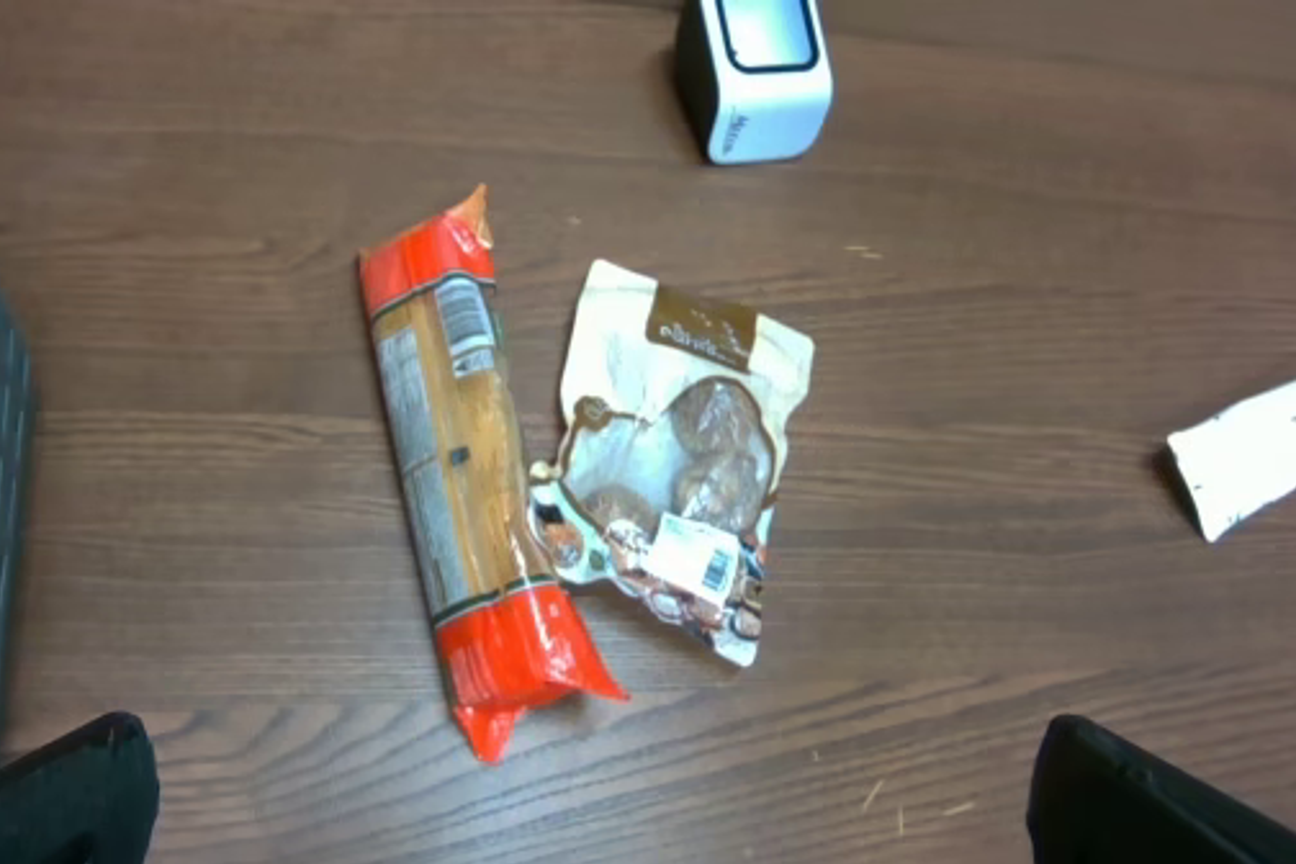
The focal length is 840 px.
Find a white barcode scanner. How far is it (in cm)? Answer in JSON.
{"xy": [749, 47], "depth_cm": 56.6}
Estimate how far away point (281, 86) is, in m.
0.566
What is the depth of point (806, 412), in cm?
53.6
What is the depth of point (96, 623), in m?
0.409
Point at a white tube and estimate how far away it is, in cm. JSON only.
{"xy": [1281, 435], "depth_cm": 55.7}
